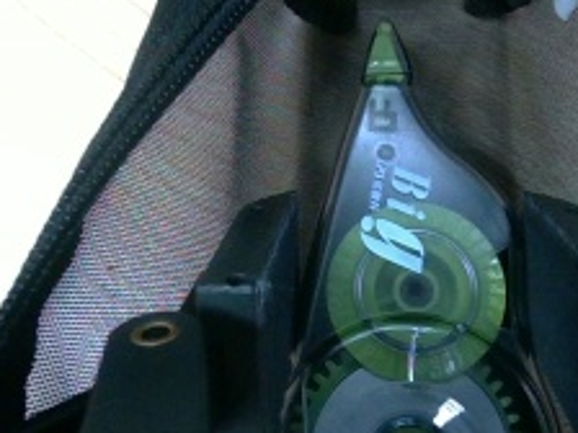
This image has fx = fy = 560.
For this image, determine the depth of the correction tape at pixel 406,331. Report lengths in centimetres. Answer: 7.9 centimetres
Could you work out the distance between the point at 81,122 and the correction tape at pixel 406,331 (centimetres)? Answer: 11.3 centimetres
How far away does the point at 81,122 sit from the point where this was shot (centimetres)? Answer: 15.6 centimetres
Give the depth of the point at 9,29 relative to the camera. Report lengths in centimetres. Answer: 16.5 centimetres
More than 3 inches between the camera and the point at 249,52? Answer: Yes
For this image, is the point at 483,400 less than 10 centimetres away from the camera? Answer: Yes
